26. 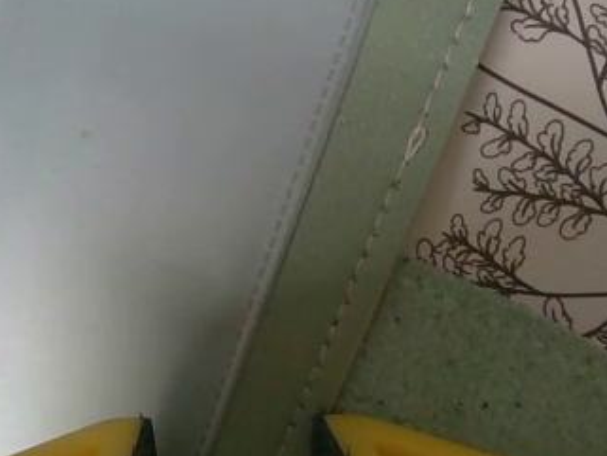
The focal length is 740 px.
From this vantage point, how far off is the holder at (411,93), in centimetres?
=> Approximately 8.8 centimetres
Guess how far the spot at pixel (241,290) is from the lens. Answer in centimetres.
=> Approximately 9.2 centimetres
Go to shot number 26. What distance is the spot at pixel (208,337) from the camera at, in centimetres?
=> Approximately 9.4 centimetres
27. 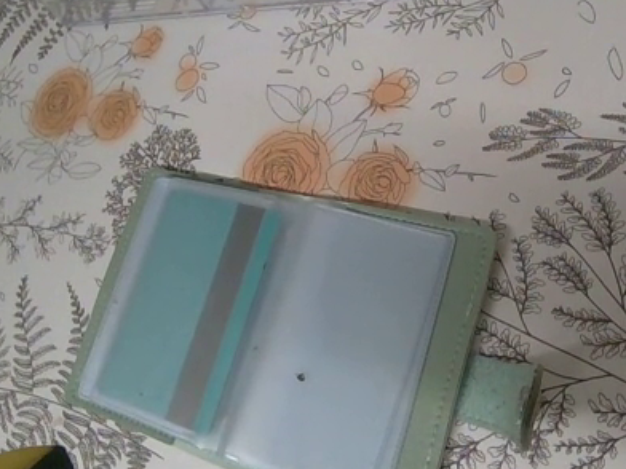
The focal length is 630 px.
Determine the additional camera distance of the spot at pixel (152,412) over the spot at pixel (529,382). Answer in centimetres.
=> Approximately 5.1 centimetres
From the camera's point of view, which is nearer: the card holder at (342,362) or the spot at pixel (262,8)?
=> The card holder at (342,362)
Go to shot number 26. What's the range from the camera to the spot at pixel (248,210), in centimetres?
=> Approximately 9.1 centimetres
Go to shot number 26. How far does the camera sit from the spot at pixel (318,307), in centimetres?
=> Approximately 9.2 centimetres
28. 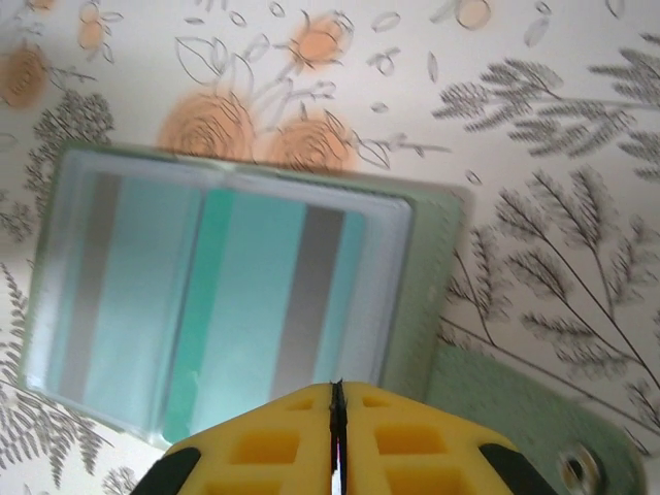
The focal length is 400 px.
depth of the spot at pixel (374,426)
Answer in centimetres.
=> Approximately 7.0 centimetres
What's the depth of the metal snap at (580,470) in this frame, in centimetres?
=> Approximately 10.3 centimetres
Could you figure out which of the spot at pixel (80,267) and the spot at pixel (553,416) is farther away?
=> The spot at pixel (80,267)
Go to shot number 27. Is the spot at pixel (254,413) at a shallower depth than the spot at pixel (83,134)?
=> Yes
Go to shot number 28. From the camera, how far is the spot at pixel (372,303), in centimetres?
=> Approximately 11.7 centimetres
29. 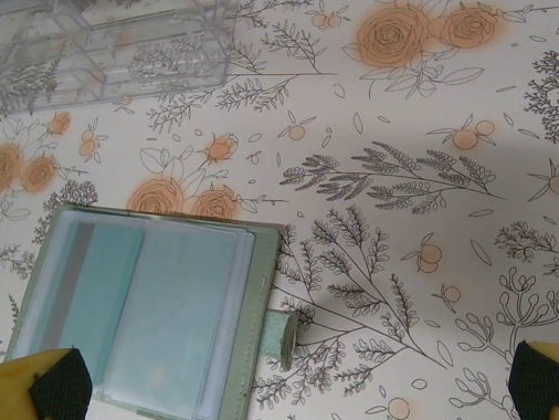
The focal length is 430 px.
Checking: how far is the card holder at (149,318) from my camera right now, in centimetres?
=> Approximately 23.3 centimetres
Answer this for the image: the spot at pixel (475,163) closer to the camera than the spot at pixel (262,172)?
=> Yes
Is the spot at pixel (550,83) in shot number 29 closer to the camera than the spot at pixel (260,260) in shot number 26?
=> No
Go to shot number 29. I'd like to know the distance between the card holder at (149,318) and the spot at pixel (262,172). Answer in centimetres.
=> Approximately 9.9 centimetres
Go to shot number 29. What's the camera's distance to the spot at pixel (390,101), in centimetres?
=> Approximately 23.0 centimetres
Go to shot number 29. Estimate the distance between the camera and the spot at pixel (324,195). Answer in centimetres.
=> Approximately 22.8 centimetres
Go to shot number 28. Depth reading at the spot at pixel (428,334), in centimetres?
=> Approximately 11.6 centimetres
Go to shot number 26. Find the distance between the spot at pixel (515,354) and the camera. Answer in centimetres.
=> Approximately 9.2 centimetres
